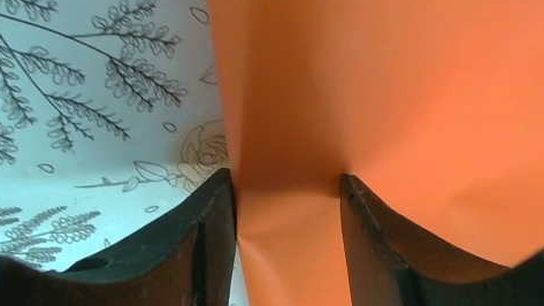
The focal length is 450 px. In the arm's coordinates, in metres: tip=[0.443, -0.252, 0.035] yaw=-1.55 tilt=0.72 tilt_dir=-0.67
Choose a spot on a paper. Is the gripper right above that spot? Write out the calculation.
Paper: pixel (438, 20)
Going straight down, the gripper lands at: (277, 172)
Error right in the picture ≈ 0.058 m
Error up in the picture ≈ 0.049 m
Picture right, in the arm's axes = (cos(yaw), sin(yaw)) = (cos(-1.55), sin(-1.55)) = (0.021, -1.000)
Picture up, in the arm's axes = (-sin(yaw), cos(yaw)) = (1.000, 0.021)
Move = error right × picture right + error up × picture up = 0.058 × (0.021, -1.000) + 0.049 × (1.000, 0.021) = (0.050, -0.057) m
Target = tip + move = (0.443, -0.252) + (0.050, -0.057) = (0.493, -0.309) m
Distance to move = √(0.050² + (-0.057)²) = 0.076 m
Lined up (within 0.02 m)? 0.076 ≥ 0.02, so no
